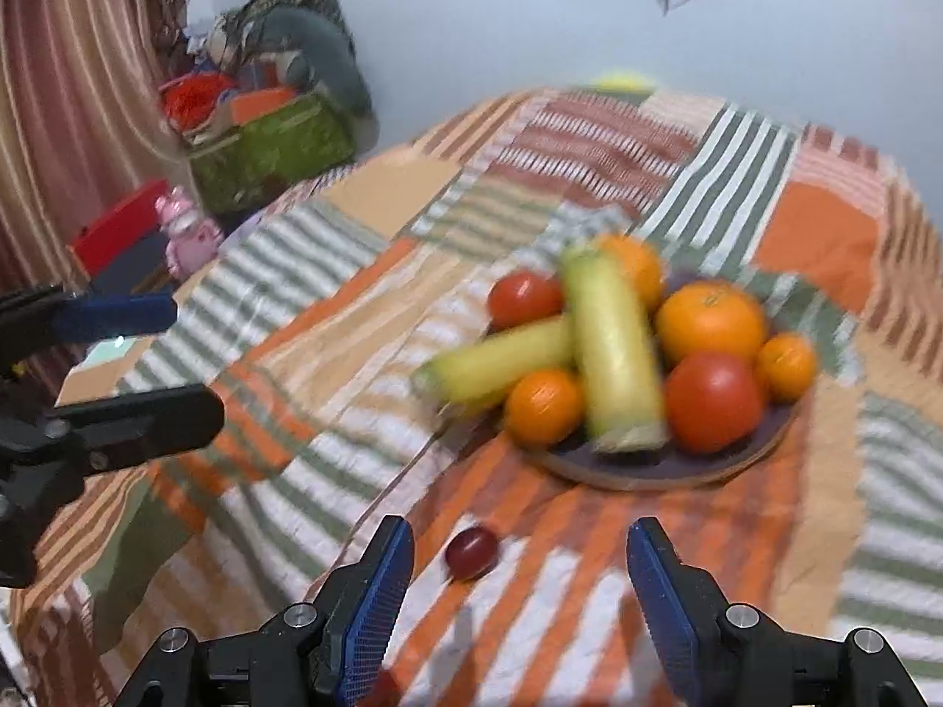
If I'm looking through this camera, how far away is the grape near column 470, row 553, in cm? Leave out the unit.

18.2

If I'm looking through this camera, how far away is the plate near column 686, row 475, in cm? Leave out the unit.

19.7

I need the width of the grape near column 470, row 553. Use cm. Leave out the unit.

2.6

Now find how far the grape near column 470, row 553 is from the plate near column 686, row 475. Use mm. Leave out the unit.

102

